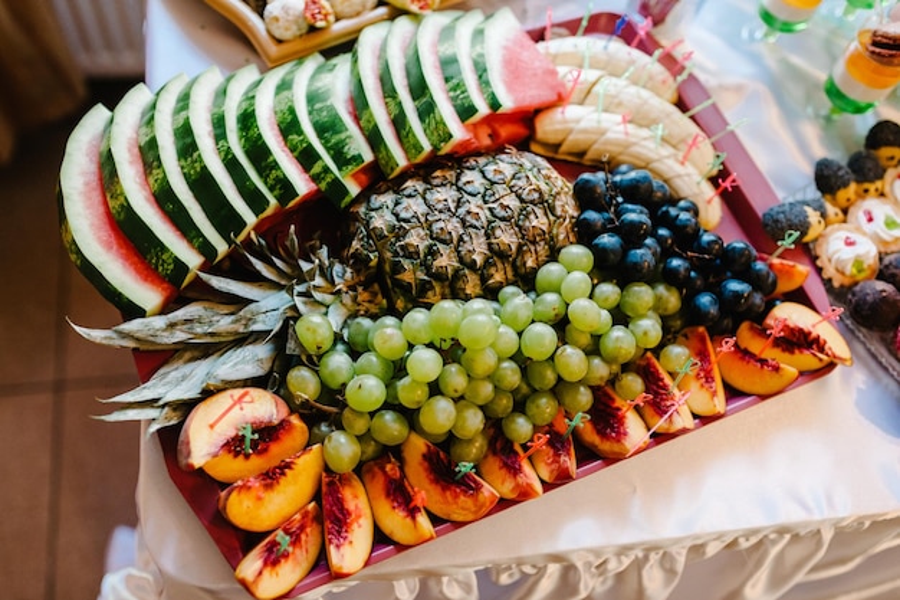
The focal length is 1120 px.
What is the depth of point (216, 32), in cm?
81.6
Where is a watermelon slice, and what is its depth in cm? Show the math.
Position in the image: (102, 229)
Opposite edges: (69, 135), (135, 315)
Size in the image = √((135 − 69)² + (315 − 135)²) = 192 px
Real size ≈ 11.6 cm
Depth = focal length × real size ÷ size in the image = 1120 × 11.6 ÷ 192 = 67.7 cm
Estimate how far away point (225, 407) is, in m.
0.64
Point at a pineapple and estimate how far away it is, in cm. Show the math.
Position in the image: (367, 279)
Opposite edges: (104, 400), (570, 184)
Size in the image = √((570 − 104)² + (400 − 184)²) = 514 px
Real size ≈ 31.7 cm
Depth = focal length × real size ÷ size in the image = 1120 × 31.7 ÷ 514 = 69.1 cm
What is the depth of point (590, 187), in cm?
71.8
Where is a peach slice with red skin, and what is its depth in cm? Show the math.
Position in the image: (226, 422)
Opposite edges: (177, 451), (275, 394)
Size in the image = √((275 − 177)² + (451 − 394)²) = 113 px
Real size ≈ 6.4 cm
Depth = focal length × real size ÷ size in the image = 1120 × 6.4 ÷ 113 = 63.4 cm
